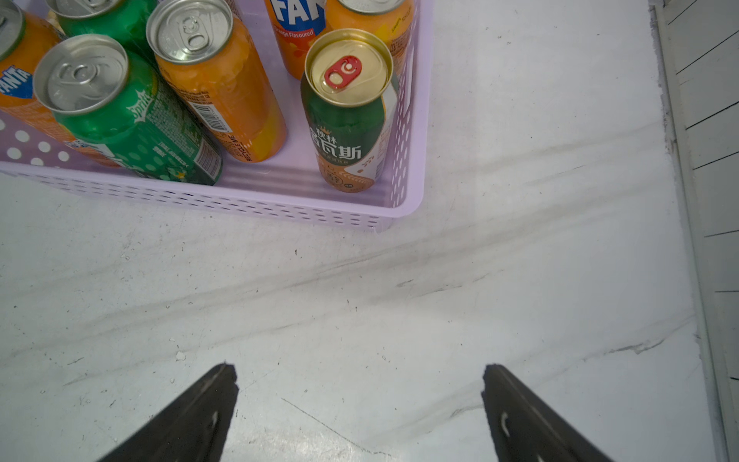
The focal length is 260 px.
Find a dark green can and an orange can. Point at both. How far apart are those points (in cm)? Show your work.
Dark green can: at (106, 95), depth ≈ 15.5 cm
Orange can: at (209, 61), depth ≈ 16.2 cm
Offset in the image plane ≈ 6.2 cm
Depth offset = 16.2 - 15.5 = 0.7 cm
Total distance = √(offset in the image plane² + depth offset²) = √(6.2² + 0.7²) = 6.2 cm
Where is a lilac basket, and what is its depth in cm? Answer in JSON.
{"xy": [291, 181], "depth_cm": 26.5}
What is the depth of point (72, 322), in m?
0.232
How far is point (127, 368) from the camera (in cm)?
22.4
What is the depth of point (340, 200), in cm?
26.0
